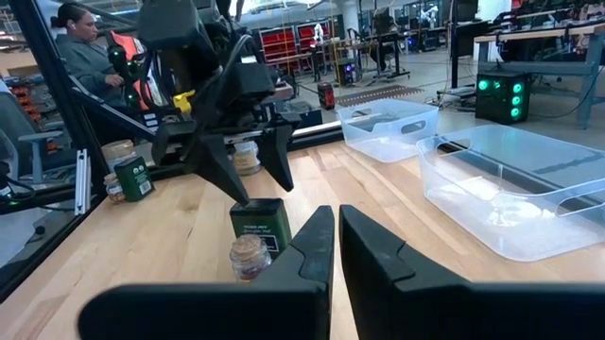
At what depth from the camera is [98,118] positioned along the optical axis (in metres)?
0.70

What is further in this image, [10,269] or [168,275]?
[10,269]

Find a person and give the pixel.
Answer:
(80, 38)

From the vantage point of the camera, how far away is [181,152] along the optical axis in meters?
0.31

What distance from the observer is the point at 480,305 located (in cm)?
3.5

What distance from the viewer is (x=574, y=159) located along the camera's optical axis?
339 mm

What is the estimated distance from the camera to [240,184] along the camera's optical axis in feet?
1.02

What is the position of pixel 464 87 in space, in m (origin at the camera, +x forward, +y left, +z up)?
(3.818, -2.043, 1.071)

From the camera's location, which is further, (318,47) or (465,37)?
(318,47)

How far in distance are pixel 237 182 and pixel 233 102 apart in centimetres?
8.3

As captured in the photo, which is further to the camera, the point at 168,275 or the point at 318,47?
the point at 318,47

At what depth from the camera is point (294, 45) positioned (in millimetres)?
4475

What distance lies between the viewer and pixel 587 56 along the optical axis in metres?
2.47

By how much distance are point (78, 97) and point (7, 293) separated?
16.69 inches

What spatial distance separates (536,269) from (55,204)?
93.2 centimetres

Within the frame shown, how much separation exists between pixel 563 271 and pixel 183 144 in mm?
382

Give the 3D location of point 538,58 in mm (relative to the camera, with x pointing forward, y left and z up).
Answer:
(2933, -2293, 1111)

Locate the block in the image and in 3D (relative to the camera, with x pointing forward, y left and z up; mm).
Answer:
[261, 225], at (326, 44, -57)

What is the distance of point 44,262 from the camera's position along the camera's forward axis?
471 mm
